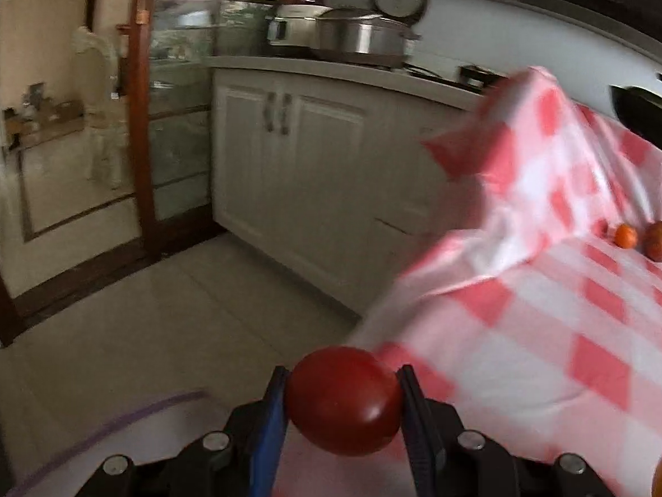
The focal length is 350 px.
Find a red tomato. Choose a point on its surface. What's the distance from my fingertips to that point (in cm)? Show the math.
Where the fingertips would meet: at (345, 381), depth: about 13.1 cm
Red tomato: at (342, 399), depth: about 9.9 cm
Forward = object depth - fingertip depth = 9.9 - 13.1 = -3.2 cm
Right of the fingertips: about -0.1 cm
Down from the fingertips: about -0.3 cm
Total distance = sqrt(forward^2 + right^2 + down^2) = sqrt((-3.2)^2 + (-0.1)^2 + (-0.3)^2) = 3.2 cm
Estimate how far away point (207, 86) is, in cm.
114.7
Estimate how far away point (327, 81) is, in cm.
75.3
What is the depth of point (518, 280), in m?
0.252
